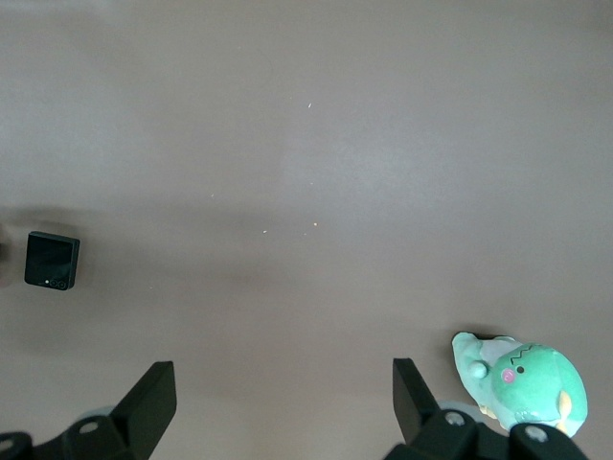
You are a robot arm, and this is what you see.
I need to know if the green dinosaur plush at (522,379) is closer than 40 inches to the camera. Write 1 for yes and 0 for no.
1
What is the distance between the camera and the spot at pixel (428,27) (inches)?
21.5
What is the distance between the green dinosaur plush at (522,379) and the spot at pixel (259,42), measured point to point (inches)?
22.9
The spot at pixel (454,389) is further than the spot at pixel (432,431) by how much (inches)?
20.3
